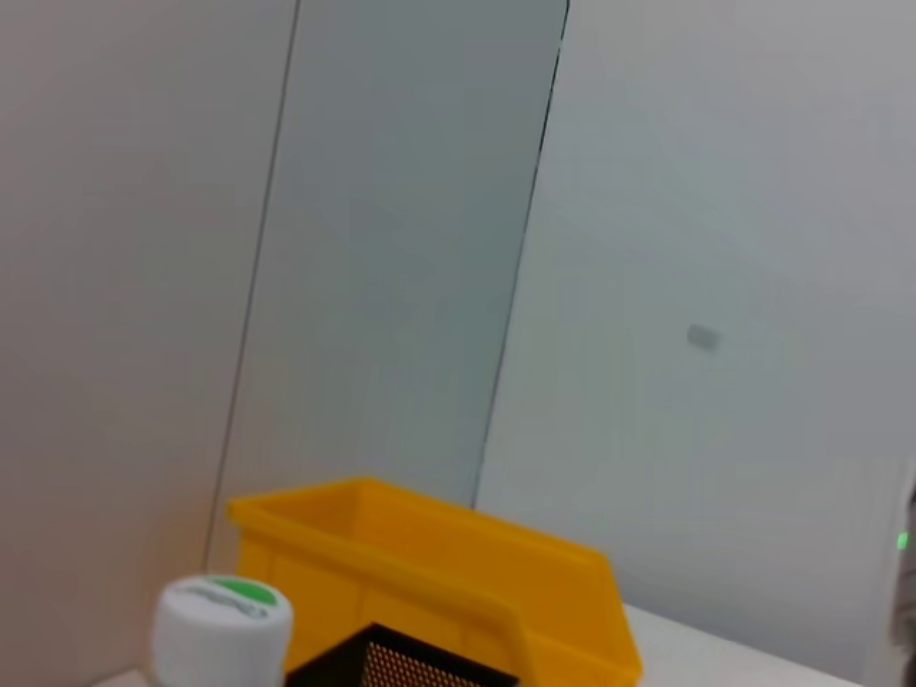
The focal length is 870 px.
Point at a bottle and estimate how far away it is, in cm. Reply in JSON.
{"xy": [221, 629], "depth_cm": 20.0}
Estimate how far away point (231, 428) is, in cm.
56.9
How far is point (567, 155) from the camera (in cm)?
91.8
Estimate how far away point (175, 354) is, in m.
0.514
